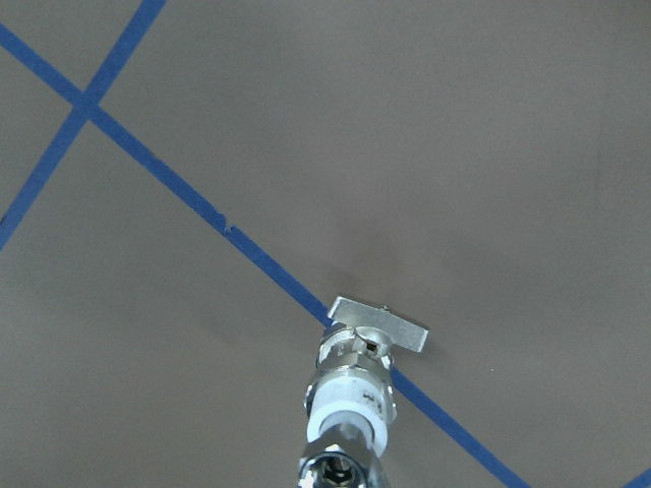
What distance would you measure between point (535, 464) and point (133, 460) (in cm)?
26.7

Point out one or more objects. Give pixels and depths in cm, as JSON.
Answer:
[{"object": "silver pipe", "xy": [336, 471], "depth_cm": 16.9}]

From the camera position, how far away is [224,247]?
0.911 feet

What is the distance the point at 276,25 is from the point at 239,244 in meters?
0.121

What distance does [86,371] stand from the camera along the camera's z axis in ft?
1.018

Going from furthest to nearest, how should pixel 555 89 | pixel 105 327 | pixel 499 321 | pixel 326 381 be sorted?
1. pixel 105 327
2. pixel 499 321
3. pixel 555 89
4. pixel 326 381

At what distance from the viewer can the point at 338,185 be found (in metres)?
0.261

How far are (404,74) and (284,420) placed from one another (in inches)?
8.73

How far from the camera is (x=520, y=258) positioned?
0.261m

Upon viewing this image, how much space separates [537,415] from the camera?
0.284 metres

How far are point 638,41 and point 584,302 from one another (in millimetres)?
137

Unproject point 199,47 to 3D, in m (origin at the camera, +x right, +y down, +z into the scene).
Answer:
(-0.067, -0.104, 0.250)

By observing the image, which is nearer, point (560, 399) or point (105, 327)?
point (560, 399)

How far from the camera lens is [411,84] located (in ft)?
0.800

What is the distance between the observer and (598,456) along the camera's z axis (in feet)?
0.939

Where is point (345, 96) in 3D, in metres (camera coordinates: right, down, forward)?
(0.010, -0.078, 0.249)

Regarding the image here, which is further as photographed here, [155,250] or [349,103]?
[155,250]

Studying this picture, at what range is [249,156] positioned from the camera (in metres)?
0.262
